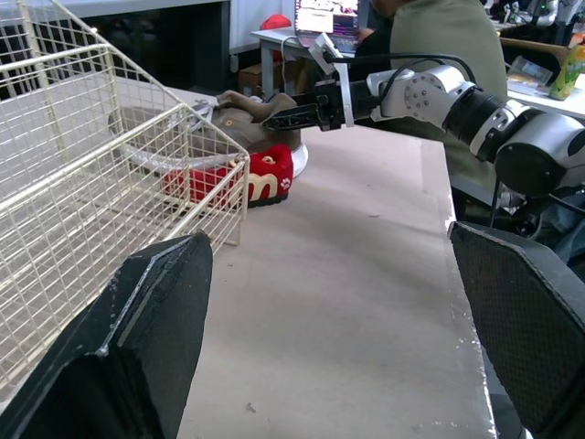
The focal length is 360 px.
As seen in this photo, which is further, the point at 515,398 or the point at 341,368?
the point at 341,368

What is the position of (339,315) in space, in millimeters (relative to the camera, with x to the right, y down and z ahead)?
(40, 88, 326)

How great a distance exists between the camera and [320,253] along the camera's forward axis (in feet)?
1.292

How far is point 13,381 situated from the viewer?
0.743 ft

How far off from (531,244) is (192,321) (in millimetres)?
74

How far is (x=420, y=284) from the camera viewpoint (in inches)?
14.50

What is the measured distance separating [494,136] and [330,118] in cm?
17.9

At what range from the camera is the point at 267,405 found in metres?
0.253

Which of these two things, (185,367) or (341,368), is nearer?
(185,367)

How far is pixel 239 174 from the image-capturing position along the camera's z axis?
0.339 meters

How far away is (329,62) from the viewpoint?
0.428 m

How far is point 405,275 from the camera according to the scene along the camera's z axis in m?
0.378

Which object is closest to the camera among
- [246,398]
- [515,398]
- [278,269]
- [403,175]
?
[515,398]

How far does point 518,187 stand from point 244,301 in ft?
0.929

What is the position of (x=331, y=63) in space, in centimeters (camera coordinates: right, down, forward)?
(4.2, -18.3, 42.6)

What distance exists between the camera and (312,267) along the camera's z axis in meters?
0.375

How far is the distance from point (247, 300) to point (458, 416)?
19.1 cm

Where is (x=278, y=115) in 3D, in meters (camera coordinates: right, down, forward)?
(-0.021, -0.127, 0.445)

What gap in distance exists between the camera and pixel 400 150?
636mm

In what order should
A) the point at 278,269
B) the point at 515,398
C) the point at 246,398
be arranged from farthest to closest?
the point at 278,269
the point at 246,398
the point at 515,398

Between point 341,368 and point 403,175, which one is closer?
point 341,368

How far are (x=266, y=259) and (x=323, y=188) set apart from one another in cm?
16.5

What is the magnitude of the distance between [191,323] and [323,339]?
0.241m
